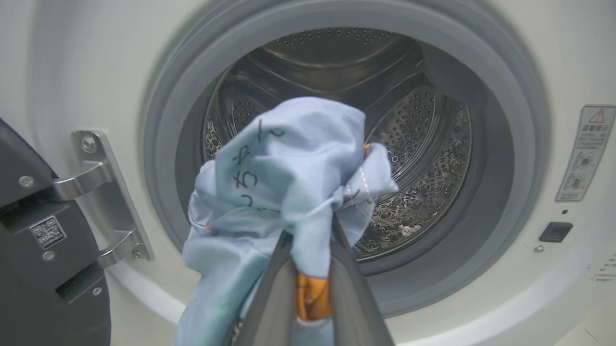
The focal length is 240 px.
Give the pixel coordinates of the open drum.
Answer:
(418, 143)

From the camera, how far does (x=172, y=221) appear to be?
0.757 ft

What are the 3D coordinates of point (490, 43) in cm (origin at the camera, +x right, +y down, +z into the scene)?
(11.6, -9.0, 14.5)

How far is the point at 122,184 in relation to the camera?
0.20 meters

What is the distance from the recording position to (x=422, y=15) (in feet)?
0.46

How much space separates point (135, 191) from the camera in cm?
21.1

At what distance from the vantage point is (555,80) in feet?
0.49

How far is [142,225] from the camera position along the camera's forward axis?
22.9 centimetres

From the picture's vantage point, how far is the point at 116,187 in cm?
20.5

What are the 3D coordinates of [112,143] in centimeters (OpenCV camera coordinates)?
(-16.0, -3.3, 18.6)

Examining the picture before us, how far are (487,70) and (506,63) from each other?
0.01 meters

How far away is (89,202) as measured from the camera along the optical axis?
0.21 meters

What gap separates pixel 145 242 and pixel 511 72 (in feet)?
1.13

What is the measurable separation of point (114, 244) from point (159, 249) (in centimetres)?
4.0
